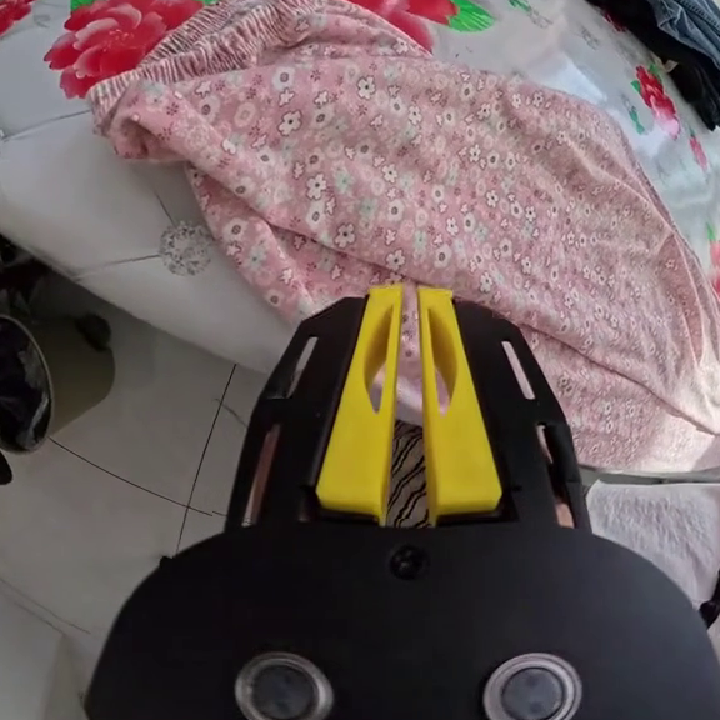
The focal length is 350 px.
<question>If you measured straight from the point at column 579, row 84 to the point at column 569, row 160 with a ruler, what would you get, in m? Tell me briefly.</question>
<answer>My estimate is 0.161 meters.</answer>
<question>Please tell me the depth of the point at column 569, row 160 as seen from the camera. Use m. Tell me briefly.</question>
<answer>Estimated at 0.232 meters.</answer>
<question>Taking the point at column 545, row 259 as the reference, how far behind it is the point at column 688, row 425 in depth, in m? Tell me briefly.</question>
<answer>The point at column 688, row 425 is 0.132 meters farther back.</answer>
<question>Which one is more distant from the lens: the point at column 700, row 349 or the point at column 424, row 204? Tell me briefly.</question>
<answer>Looks like the point at column 700, row 349.</answer>
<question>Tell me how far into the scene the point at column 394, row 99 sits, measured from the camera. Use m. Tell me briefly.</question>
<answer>I'd say 0.168 meters.</answer>
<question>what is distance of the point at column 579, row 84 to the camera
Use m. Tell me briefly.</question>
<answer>I'd say 0.264 meters.</answer>
